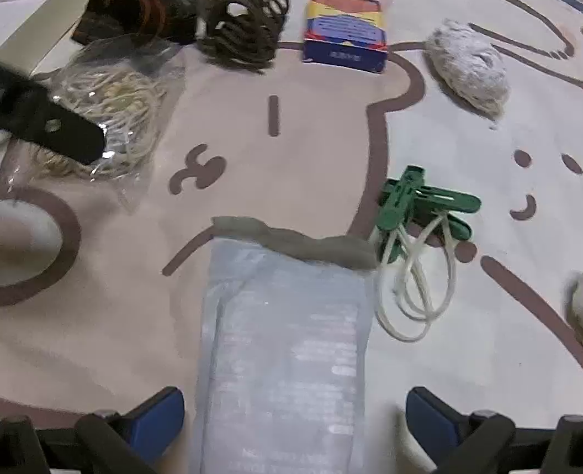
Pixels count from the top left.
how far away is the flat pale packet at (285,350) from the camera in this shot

7.0 inches.

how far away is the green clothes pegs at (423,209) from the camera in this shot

7.9 inches.

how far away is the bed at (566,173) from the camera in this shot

9.3 inches.

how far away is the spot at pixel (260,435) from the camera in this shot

6.3 inches.

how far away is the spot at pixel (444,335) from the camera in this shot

7.2 inches.

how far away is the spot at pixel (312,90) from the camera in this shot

10.2 inches.

